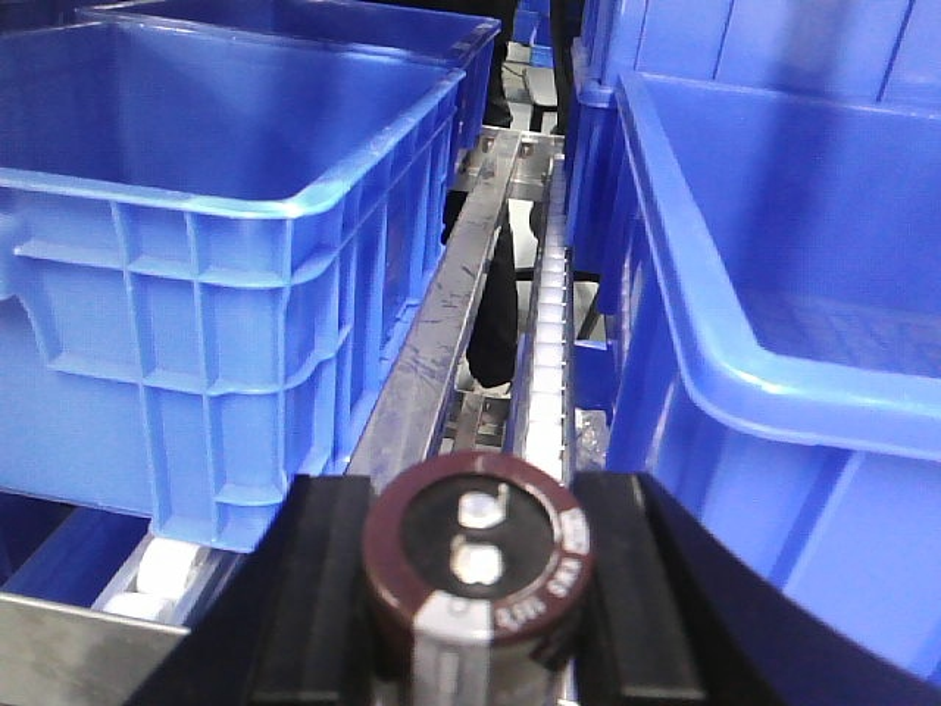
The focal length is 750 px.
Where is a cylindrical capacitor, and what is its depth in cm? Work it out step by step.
Pixel: (478, 552)
Edge pixels: (368, 578), (588, 578)
Apparent size = 588 - 368 = 220 px
Real size ≈ 2.5 cm
Depth = focal length × real size / apparent size = 750 × 2.5 / 220 = 8.5 cm
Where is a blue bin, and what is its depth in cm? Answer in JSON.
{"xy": [221, 214], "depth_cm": 25.5}
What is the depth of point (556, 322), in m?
0.614
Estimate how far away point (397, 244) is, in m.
0.455
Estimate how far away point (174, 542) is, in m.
0.341
